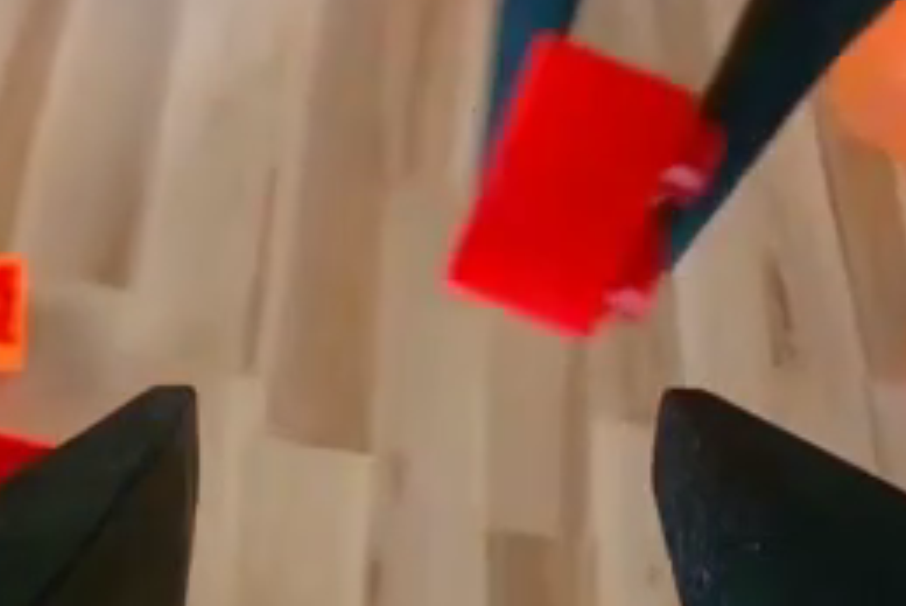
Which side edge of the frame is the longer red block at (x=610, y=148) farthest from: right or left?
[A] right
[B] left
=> [B] left
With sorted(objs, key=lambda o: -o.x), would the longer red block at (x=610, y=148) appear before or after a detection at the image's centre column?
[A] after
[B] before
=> [B] before
